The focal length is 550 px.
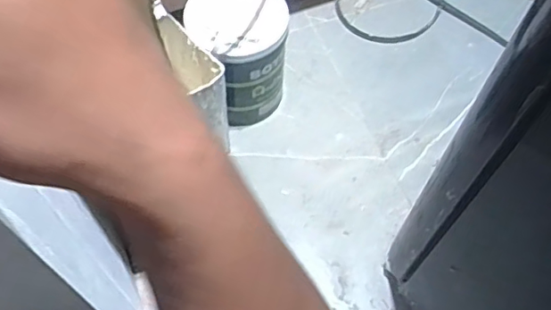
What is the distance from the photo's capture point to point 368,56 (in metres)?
1.09

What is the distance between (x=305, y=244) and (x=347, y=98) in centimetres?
29.5

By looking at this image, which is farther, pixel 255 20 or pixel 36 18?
pixel 255 20

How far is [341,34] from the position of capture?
1.12m

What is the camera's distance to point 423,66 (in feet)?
3.52

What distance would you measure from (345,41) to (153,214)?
98.9cm

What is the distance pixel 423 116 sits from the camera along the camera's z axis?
1022 mm

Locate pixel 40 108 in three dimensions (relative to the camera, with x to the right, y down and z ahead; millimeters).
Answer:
(-64, -13, 150)

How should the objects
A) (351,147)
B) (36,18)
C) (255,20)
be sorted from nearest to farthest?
(36,18), (255,20), (351,147)

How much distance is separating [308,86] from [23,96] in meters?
0.93

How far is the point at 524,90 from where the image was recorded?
1.418 feet

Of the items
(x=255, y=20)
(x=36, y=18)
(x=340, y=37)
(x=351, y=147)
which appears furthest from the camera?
(x=340, y=37)

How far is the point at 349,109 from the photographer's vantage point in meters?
1.03

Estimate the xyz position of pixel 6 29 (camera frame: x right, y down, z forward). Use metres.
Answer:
(-0.069, -0.032, 0.141)

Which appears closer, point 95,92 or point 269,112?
point 95,92

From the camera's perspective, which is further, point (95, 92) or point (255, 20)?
point (255, 20)

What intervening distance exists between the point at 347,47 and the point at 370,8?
124 millimetres

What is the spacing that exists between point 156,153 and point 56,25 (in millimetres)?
45

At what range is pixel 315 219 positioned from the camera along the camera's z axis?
927mm

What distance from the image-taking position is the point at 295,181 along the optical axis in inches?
37.89

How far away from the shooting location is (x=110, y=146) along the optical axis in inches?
6.33

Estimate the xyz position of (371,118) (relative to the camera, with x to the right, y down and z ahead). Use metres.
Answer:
(0.177, -0.067, 1.009)

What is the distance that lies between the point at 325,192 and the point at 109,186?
796 millimetres
